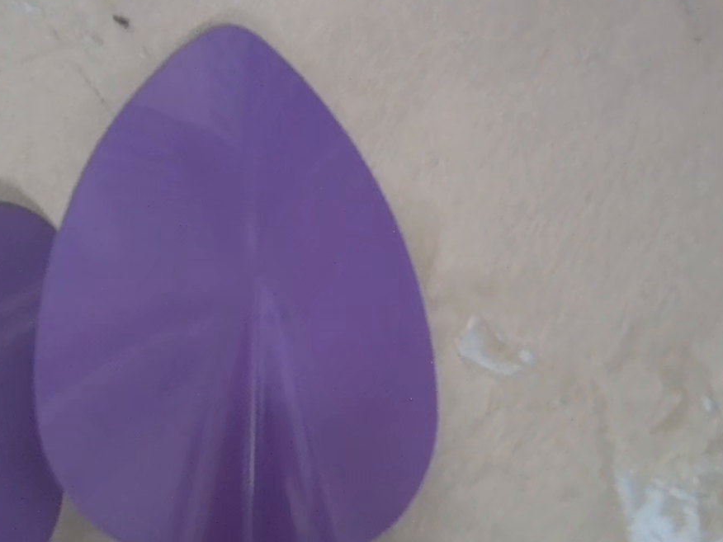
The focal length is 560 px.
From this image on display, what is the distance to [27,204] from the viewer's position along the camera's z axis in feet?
0.389

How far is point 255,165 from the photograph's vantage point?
10.7 cm

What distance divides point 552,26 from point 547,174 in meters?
0.030

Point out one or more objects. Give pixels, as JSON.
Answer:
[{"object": "purple shovel", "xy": [239, 336]}]

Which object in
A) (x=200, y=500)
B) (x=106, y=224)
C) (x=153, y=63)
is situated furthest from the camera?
(x=153, y=63)

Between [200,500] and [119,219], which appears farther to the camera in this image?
[119,219]

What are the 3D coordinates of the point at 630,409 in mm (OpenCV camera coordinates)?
(50, 26, 116)

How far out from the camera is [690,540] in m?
0.111

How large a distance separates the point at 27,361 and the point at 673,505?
4.96 inches

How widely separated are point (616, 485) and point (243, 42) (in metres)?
0.112

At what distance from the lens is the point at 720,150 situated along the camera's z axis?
0.425 ft

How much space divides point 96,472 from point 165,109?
2.69 inches

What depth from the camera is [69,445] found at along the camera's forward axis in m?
0.088

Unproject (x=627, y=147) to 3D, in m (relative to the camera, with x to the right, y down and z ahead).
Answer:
(0.052, -0.022, 0.129)

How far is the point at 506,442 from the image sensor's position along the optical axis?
11.3 centimetres

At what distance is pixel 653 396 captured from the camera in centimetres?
11.7

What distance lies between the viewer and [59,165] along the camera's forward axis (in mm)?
121

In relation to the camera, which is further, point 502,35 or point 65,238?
point 502,35
